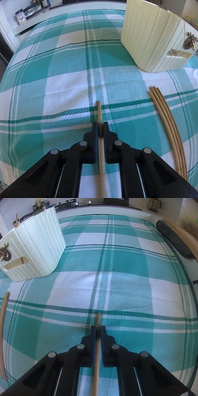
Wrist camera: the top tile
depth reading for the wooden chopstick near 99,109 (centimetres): 13.1
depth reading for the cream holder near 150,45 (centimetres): 11.3
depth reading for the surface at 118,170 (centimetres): 9.9
